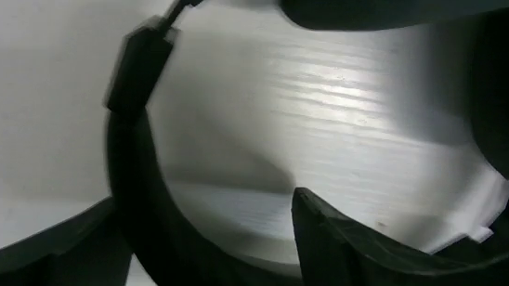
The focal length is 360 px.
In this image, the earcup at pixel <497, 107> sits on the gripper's right.
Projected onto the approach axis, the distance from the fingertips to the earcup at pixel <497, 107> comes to 1.4 cm.
